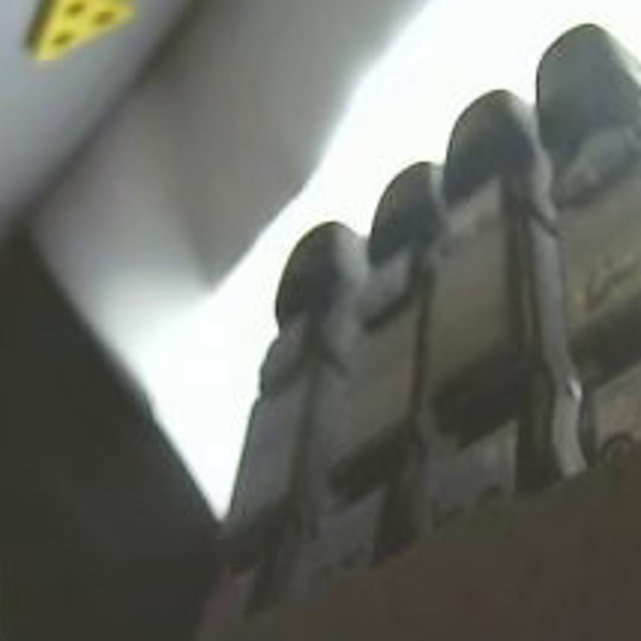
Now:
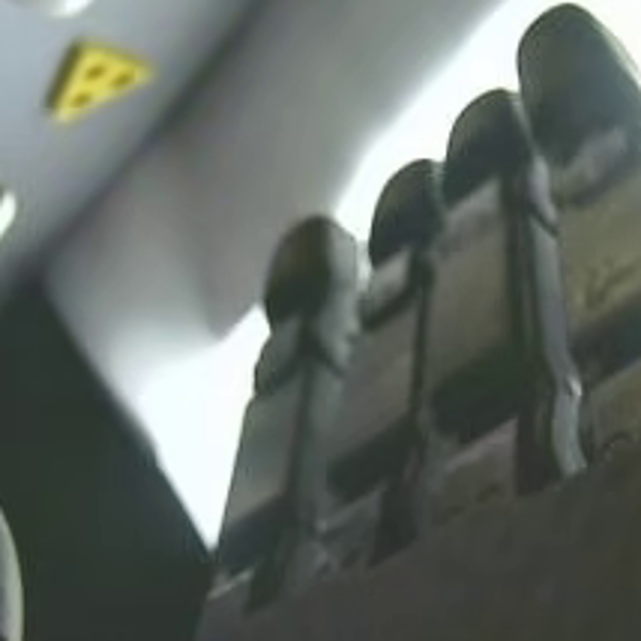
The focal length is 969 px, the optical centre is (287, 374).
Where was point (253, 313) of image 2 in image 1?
[247, 270]
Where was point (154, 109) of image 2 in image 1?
[138, 49]
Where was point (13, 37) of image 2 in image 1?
out of view
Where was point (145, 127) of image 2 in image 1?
[130, 69]
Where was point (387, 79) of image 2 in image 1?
[377, 9]
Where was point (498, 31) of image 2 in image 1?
out of view
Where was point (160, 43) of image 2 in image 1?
out of view
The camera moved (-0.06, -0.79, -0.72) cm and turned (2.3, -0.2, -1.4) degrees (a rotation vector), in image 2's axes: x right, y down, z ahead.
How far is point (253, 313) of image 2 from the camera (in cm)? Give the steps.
Same point in image 1: (247, 270)
Lens distortion: small
With the camera's turn undone = (247, 270) rotated by (-2.3, 0.2, 1.4) degrees = (253, 308)
Disparity in y = 308 − 313 = -5 px, too small to triangulate
Depth ≈ 53.4 cm
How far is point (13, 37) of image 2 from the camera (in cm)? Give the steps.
Same point in image 1: out of view, so can't triangulate
Depth ≈ 38.1 cm
